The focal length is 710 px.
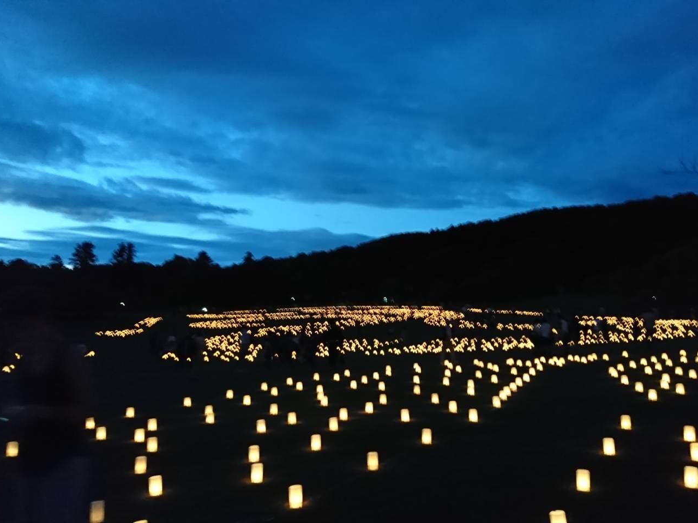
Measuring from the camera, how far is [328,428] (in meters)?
11.0

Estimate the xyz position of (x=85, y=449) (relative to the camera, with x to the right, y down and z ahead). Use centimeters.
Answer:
(-175, 125, 479)

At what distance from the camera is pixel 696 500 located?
6448 mm

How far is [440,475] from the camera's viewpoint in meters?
7.76

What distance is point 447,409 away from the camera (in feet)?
41.0

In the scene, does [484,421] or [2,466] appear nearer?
[2,466]

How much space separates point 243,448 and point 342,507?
3.36 meters

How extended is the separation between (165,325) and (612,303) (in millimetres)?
33494

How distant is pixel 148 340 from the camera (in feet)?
137

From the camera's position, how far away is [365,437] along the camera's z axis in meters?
10.2

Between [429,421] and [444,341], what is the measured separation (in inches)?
541

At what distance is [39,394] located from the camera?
4.57m

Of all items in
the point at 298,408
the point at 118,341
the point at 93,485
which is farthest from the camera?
the point at 118,341

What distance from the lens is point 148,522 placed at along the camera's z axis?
6.41m

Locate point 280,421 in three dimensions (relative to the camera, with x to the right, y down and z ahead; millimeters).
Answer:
(-1132, 2659, 11852)

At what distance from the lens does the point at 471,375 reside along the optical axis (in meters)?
17.9

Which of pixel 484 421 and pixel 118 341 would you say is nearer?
pixel 484 421

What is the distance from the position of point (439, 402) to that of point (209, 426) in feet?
14.3

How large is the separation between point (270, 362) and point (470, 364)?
6247 millimetres

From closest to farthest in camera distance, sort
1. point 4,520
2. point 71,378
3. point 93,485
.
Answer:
point 71,378, point 4,520, point 93,485

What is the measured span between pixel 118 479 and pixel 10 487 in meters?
1.12

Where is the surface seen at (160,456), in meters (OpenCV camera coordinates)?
(-2.46, 2.55, 9.39)

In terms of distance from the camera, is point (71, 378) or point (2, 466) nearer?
point (71, 378)
